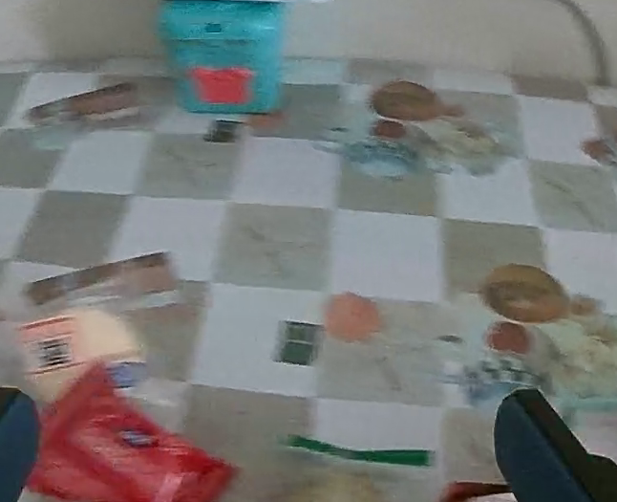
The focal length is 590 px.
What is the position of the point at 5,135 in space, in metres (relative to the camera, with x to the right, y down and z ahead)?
(-0.236, -0.090, 0.409)

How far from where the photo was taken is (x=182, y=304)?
0.323m

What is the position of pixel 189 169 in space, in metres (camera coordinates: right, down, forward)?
(-0.079, -0.054, 0.383)

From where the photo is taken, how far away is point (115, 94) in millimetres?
433

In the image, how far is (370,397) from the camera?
0.292 m

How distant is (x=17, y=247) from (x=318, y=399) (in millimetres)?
214

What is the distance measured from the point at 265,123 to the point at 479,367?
8.81 inches

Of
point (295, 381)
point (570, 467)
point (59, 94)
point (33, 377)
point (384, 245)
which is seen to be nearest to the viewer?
point (570, 467)

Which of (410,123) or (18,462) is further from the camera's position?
(410,123)

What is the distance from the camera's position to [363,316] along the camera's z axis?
1.046ft

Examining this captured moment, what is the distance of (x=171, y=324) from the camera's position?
315 millimetres

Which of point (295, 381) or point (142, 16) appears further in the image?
point (142, 16)

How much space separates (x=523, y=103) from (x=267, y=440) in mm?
308

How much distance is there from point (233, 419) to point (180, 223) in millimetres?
132

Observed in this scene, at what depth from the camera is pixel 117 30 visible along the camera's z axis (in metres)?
0.440

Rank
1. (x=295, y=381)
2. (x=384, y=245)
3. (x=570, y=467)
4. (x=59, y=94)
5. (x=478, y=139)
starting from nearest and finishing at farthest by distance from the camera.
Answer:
(x=570, y=467), (x=295, y=381), (x=384, y=245), (x=478, y=139), (x=59, y=94)

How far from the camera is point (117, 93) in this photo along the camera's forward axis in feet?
1.421

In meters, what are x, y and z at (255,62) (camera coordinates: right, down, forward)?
(-0.034, -0.124, 0.371)

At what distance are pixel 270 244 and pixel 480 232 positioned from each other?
0.129 metres

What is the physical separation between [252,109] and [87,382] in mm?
237

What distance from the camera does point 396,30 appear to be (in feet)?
1.404

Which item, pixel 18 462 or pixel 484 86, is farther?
pixel 484 86

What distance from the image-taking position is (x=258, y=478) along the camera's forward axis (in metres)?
0.266
